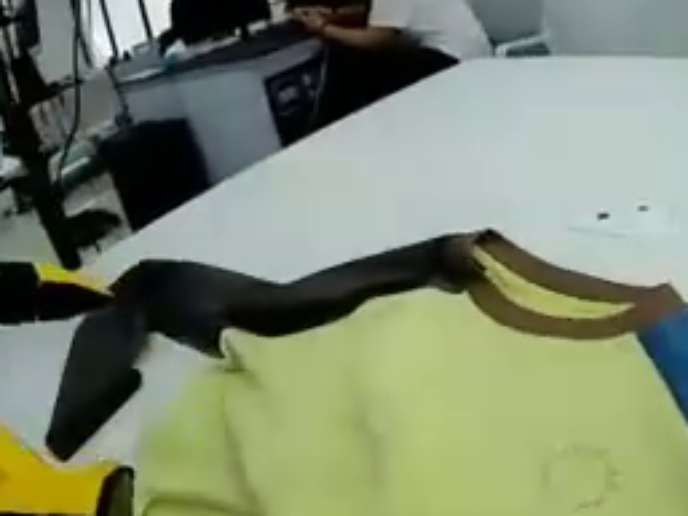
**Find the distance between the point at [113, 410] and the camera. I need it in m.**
0.350 metres

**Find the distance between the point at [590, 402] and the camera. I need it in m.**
0.251 metres

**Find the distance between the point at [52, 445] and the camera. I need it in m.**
0.323 metres

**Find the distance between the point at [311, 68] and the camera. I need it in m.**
2.201 metres

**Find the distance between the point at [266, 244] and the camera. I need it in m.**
0.520 metres

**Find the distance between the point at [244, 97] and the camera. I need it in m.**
2.160 metres

